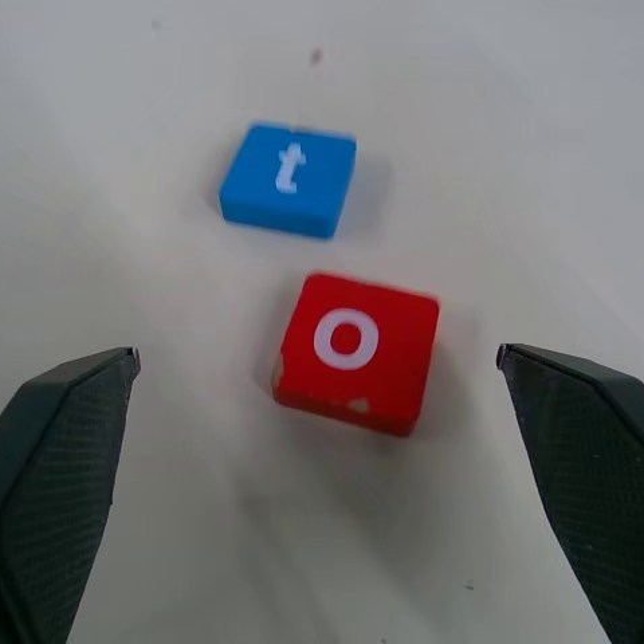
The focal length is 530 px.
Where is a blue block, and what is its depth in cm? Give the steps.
Location: (289, 177)
Edge pixels: (231, 168), (346, 189)
Size in pixels = sqrt((346 - 231)^2 + (189 - 168)^2) = 117 px
Actual size: about 3.1 cm
Depth = focal length * actual size / size in pixels = 530 * 3.1 / 117 = 14.0 cm
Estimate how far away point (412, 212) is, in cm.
14.5
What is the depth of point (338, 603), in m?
0.099
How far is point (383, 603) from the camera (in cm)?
9.9
